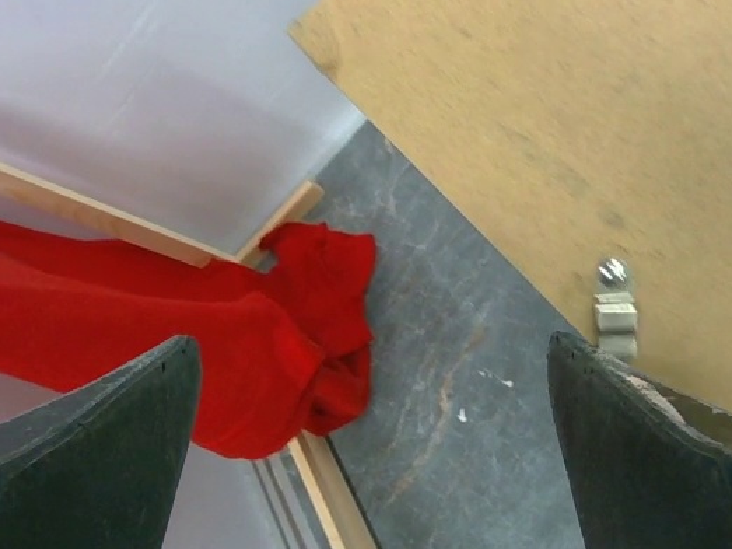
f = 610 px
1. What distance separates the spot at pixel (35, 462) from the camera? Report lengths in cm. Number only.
7.8
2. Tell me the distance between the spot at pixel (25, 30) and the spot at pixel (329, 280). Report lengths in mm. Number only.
324
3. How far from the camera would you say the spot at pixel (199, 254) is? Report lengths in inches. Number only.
25.5
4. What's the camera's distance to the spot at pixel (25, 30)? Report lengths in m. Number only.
0.481
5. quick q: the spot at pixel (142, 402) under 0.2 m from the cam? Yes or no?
Yes
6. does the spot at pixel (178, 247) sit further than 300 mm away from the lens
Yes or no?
Yes
